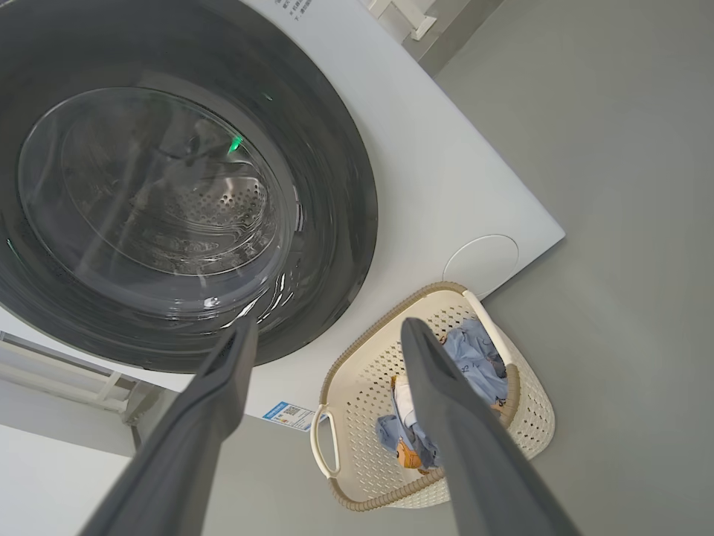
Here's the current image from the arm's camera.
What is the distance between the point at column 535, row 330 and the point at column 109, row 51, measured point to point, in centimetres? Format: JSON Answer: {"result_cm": 56.0}
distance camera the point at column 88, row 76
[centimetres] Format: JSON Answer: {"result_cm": 28.7}
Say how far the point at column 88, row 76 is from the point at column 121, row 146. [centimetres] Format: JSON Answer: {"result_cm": 8.8}
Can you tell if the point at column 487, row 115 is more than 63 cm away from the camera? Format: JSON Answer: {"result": true}
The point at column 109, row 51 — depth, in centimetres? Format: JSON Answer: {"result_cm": 27.5}
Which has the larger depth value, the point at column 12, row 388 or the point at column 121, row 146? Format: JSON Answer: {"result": "point at column 12, row 388"}
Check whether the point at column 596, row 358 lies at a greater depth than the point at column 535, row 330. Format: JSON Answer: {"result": false}
